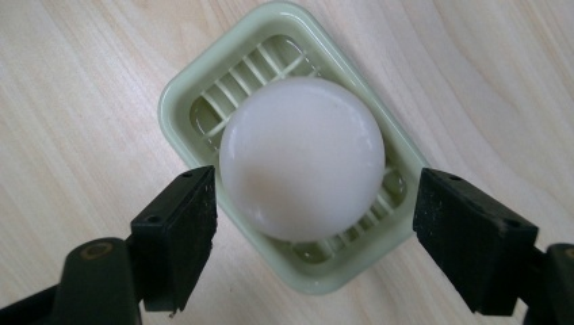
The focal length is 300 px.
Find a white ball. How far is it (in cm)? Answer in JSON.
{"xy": [302, 159], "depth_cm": 10.9}
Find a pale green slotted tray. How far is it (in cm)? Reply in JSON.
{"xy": [278, 46], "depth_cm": 14.1}
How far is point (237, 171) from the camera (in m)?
0.113
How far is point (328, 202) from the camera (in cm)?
11.1
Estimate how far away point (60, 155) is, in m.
0.170
